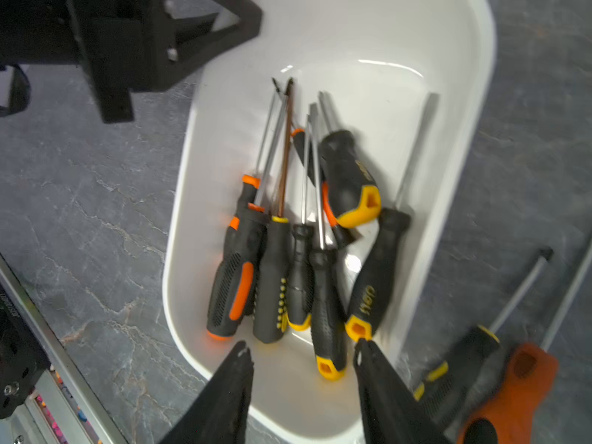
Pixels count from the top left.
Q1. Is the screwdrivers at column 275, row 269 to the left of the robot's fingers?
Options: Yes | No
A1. Yes

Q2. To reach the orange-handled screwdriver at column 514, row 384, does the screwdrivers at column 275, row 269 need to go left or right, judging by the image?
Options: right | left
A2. right

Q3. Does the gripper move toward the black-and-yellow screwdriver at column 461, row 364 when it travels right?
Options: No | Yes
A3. Yes

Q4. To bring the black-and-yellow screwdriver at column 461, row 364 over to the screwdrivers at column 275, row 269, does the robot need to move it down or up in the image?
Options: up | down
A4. up

